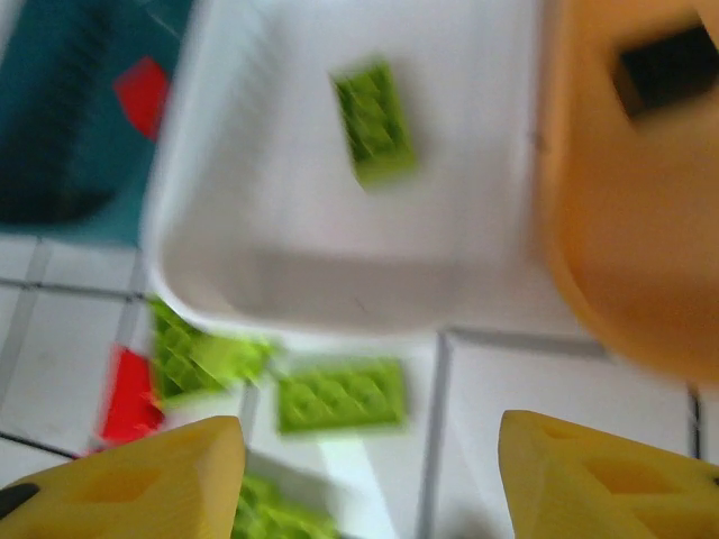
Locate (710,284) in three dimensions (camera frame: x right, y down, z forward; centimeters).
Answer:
(14.1, 0.4, 17.6)

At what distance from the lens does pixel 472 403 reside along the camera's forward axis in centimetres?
19.9

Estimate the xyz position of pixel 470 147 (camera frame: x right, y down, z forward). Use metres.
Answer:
(0.057, -0.065, 0.227)

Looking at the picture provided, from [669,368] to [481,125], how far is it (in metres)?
0.149

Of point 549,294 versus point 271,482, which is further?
point 271,482

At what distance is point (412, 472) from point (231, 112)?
20.8 centimetres

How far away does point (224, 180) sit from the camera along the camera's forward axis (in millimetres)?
241

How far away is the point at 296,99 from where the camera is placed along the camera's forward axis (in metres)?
0.273

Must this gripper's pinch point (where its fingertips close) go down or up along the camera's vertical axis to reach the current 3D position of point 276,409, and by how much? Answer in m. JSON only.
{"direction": "down", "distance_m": 0.032}

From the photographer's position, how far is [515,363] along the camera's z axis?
0.197m

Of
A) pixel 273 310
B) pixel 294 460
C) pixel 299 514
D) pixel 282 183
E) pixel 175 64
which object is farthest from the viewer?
pixel 175 64

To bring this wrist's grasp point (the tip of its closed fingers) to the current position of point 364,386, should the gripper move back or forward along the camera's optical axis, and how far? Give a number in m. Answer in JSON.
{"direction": "forward", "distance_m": 0.112}

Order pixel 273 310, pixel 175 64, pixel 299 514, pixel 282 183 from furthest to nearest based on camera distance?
1. pixel 175 64
2. pixel 282 183
3. pixel 273 310
4. pixel 299 514

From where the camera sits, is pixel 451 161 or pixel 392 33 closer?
pixel 451 161

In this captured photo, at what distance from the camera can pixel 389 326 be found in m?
0.218

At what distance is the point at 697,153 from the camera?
189mm

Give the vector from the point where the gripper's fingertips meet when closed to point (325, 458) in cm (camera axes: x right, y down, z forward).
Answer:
(-1.9, 5.5, 12.1)

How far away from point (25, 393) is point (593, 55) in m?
0.392

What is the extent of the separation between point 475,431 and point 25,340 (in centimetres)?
30.5

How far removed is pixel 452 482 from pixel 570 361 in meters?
0.073

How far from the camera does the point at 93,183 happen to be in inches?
12.48

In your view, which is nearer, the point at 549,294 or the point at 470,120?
the point at 549,294

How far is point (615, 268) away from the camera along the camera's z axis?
0.617ft

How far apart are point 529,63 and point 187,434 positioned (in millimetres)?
161

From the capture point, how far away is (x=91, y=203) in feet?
1.024

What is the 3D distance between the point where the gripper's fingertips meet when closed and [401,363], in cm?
12.2

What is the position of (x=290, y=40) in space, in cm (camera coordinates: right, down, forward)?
(-4.4, -14.9, 28.1)
